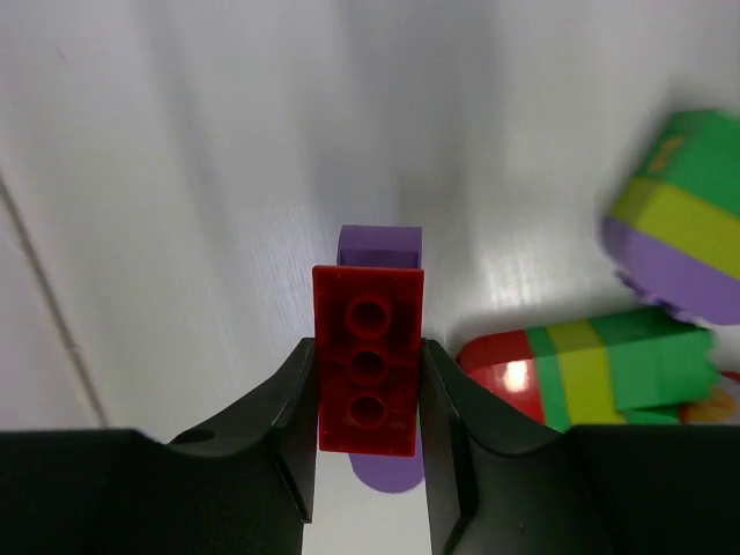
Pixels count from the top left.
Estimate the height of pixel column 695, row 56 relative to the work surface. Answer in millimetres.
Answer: 0
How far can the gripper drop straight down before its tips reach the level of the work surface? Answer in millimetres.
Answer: 82
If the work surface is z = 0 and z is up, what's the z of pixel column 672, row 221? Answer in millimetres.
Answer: 31
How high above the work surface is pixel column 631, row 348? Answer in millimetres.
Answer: 30
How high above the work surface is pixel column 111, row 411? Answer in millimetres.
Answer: 0
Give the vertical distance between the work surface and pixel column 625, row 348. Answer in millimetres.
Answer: 30
